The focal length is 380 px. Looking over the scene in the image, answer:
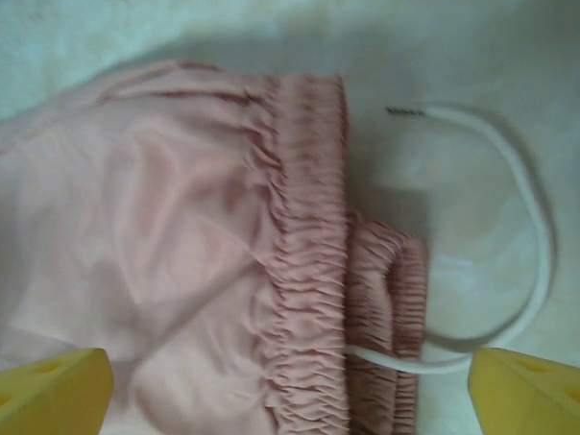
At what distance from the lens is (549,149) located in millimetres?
147

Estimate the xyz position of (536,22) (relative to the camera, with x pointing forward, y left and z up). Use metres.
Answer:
(0.152, -0.099, 0.078)

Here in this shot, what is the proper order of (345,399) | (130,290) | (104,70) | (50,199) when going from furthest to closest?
(50,199), (104,70), (130,290), (345,399)

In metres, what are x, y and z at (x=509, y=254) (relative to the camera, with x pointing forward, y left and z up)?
(0.153, -0.089, -0.015)

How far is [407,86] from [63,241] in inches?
13.13

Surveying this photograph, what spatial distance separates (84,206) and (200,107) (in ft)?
0.707

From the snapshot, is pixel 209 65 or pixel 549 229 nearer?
pixel 549 229

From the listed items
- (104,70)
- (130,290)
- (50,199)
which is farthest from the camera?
(50,199)

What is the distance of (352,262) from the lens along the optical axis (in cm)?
15.9

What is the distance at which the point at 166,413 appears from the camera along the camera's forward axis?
18.3 centimetres

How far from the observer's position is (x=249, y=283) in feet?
0.558

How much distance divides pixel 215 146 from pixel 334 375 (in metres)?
0.112

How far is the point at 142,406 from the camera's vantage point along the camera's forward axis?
0.186 meters

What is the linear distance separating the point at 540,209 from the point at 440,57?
80 mm

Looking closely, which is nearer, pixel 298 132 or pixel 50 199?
pixel 298 132

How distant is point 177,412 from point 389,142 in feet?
0.549

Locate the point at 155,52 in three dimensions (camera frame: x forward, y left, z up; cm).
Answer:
(29.0, 10.4, 12.7)

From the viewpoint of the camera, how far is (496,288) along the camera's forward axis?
0.155m

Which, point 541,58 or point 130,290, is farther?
point 130,290

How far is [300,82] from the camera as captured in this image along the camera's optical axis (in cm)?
15.8

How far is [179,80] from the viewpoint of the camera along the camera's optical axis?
187 millimetres

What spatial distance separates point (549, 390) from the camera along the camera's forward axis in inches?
2.69

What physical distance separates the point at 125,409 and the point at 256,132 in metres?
0.156
